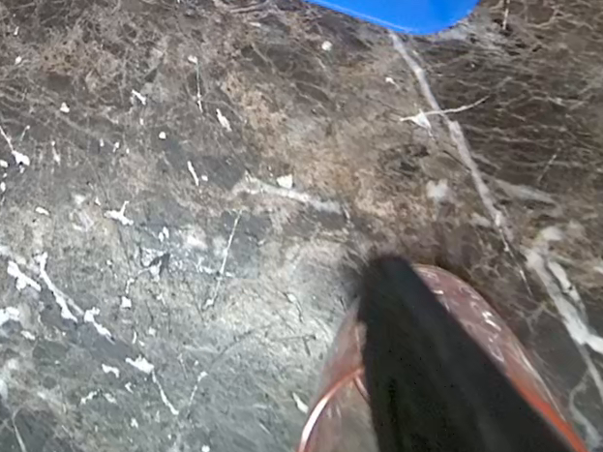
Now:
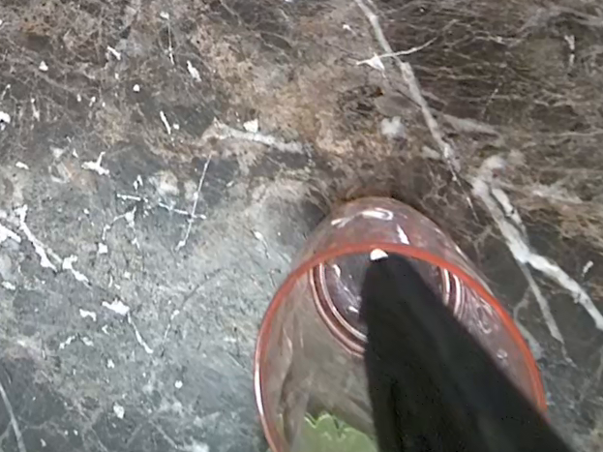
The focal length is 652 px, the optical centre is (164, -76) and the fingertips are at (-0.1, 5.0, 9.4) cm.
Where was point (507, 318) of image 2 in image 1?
[561, 402]
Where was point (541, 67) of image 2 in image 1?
out of view
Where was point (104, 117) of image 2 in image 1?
[128, 164]
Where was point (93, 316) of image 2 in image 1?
[116, 373]
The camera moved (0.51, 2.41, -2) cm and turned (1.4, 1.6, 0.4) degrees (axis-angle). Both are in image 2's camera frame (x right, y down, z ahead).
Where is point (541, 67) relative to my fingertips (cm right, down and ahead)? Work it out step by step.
Same point in image 1: out of view, so can't triangulate
Depth by eye: about 27.1 cm
Right of the camera: about 15.7 cm
Down from the camera: about 5.6 cm
Offset = (right, down, depth) - fingertips = (15.7, 5.6, 27.1) - (-0.1, 5.0, 9.4) = (15.8, 0.6, 17.7) cm
If I closed now, would that point be between the fingertips? no
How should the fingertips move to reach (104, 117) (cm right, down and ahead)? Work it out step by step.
Same point in image 1: (128, 164)
Lens distortion: small
Without the rotation = (128, 164) rotated by (-1.4, -1.6, -0.4) degrees = (111, 183)
Disparity in y = 183 - 117 = 66 px
Pixels from centre = 183 - (-76) = 259 px
Depth = (focal length * move down - pixels from centre * move ahead) / disparity = (652 * 2.41 - 259 * (-2)) / 66 = (1571.32 - (-518)) / 66 = 2089.32 / 66 = 31.7 cm
Right of the camera: about -2.9 cm
Down from the camera: about 8.8 cm
Offset = (right, down, depth) - fingertips = (-2.9, 8.8, 31.7) - (-0.1, 5.0, 9.4) = (-2.8, 3.8, 22.3) cm
If I closed now, would that point be between the fingertips? no
